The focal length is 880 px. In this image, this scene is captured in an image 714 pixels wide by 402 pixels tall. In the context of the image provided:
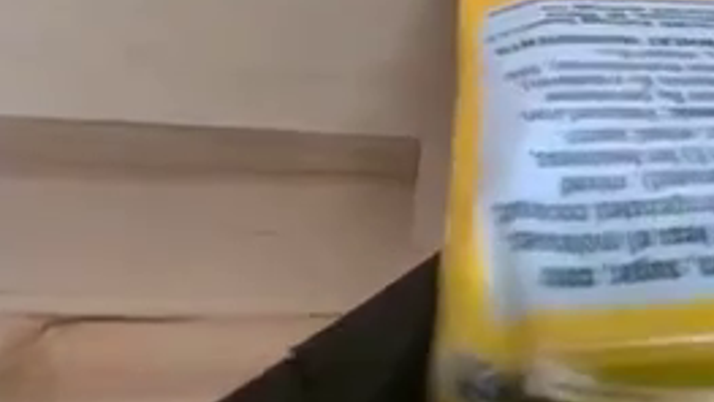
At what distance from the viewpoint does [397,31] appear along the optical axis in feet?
0.522

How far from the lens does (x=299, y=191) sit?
0.581ft

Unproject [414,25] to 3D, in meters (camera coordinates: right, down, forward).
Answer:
(0.010, -0.031, 0.159)

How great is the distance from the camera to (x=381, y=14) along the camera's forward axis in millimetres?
158

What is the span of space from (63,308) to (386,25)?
85 mm

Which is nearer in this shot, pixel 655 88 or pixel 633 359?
pixel 633 359

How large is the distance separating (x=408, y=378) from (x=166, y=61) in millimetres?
103

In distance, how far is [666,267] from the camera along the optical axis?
2.36 inches

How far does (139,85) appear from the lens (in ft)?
0.542

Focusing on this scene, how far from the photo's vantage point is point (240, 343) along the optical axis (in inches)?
7.74

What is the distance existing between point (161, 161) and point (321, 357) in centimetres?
10.3

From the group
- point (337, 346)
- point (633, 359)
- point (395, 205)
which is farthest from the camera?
point (395, 205)

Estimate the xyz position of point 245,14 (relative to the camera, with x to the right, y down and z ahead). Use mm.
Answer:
(-18, -32, 158)

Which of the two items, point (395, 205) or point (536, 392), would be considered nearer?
point (536, 392)

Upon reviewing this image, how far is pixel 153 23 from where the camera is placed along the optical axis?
15.9 cm

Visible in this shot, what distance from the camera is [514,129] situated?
0.263 feet

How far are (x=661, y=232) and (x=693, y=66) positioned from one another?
30 mm

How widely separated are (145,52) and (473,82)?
0.284 feet

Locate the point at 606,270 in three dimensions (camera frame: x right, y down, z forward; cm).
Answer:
(1.8, 0.5, 6.1)

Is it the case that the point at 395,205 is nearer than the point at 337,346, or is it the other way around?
the point at 337,346

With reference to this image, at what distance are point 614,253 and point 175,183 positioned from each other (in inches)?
4.89

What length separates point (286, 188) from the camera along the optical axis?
0.177 m

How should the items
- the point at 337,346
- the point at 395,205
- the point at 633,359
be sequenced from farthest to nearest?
1. the point at 395,205
2. the point at 337,346
3. the point at 633,359
